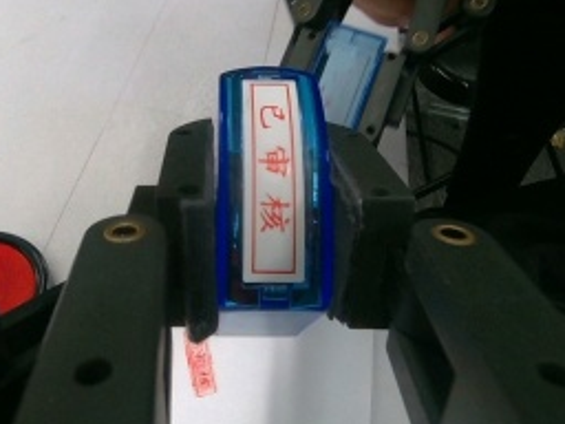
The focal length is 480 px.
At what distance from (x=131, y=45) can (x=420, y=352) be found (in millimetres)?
337

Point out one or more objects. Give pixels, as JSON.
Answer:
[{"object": "blue stamp", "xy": [274, 202]}]

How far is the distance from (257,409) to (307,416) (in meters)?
0.023

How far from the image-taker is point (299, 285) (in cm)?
9.0

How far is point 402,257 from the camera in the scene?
0.085 metres

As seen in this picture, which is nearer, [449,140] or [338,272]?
[338,272]

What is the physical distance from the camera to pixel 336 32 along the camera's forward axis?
0.176m

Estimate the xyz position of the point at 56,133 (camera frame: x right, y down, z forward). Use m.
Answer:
(-0.143, -0.049, 0.288)

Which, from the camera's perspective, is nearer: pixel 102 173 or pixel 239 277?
pixel 239 277

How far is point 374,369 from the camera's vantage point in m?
0.239

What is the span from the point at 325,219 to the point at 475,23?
125 millimetres

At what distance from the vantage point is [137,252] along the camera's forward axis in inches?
2.83

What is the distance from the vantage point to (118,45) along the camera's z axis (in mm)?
348

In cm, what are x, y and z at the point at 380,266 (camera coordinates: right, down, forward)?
(1.7, 1.0, 8.9)

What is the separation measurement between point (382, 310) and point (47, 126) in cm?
26.9

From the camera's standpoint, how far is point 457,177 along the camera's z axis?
0.499 meters

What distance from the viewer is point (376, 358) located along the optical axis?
0.794 ft

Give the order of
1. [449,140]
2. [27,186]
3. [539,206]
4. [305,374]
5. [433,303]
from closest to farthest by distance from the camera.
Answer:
[433,303] < [305,374] < [27,186] < [539,206] < [449,140]
